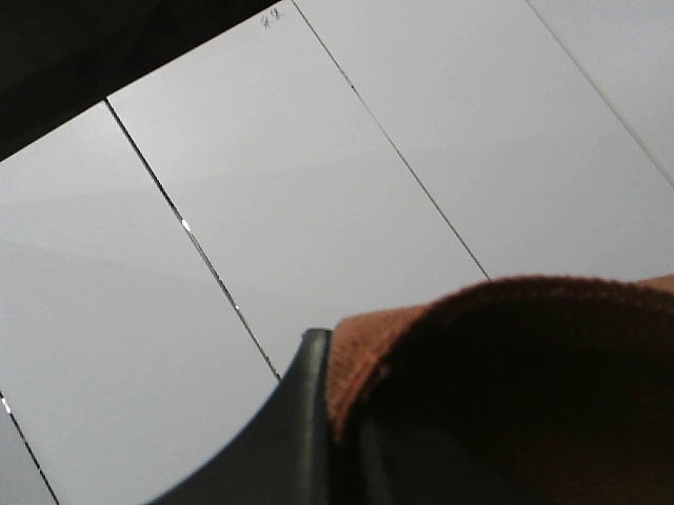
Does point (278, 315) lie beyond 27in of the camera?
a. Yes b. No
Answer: a.
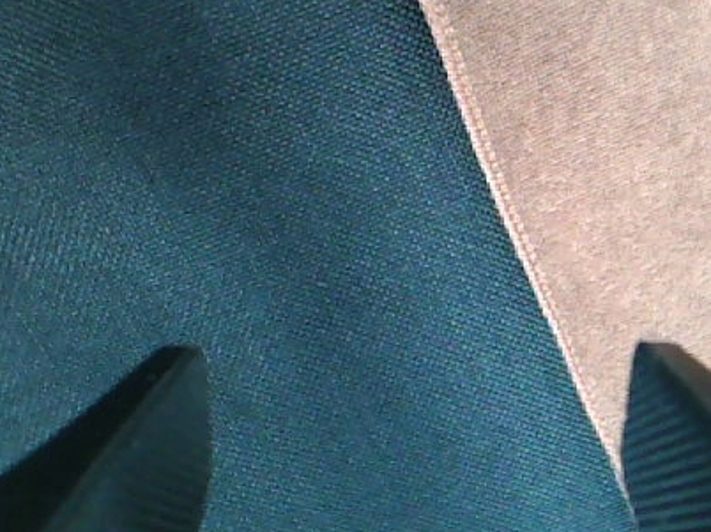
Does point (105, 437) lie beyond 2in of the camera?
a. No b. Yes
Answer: b.
